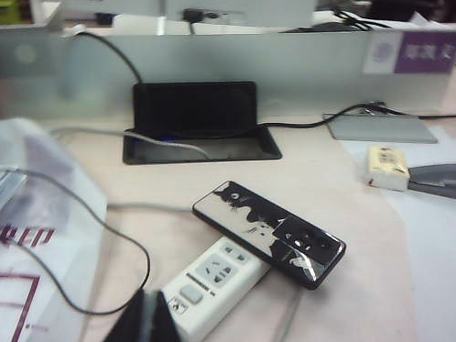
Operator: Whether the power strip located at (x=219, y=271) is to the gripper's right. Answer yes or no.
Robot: yes
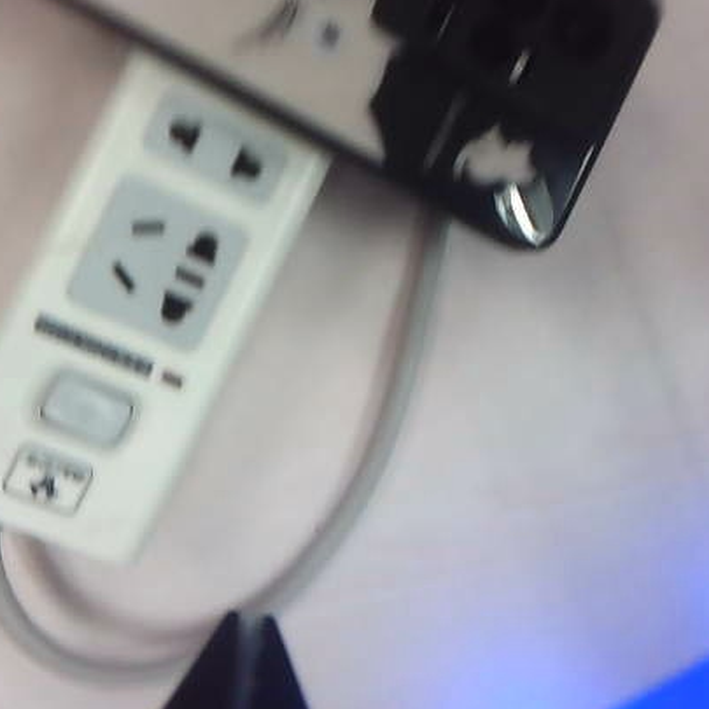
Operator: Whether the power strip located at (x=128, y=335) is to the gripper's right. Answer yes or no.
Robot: no
